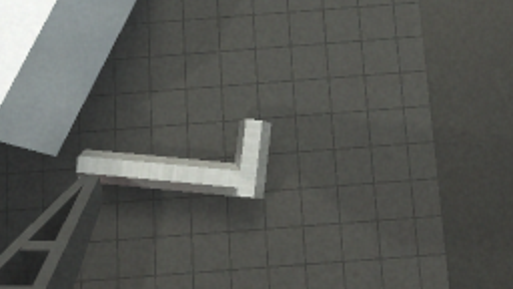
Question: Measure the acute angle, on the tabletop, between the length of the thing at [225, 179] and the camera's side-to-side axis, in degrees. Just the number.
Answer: 6

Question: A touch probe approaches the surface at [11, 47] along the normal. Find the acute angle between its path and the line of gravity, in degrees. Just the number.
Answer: 0

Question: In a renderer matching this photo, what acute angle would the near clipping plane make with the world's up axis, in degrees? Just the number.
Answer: 81

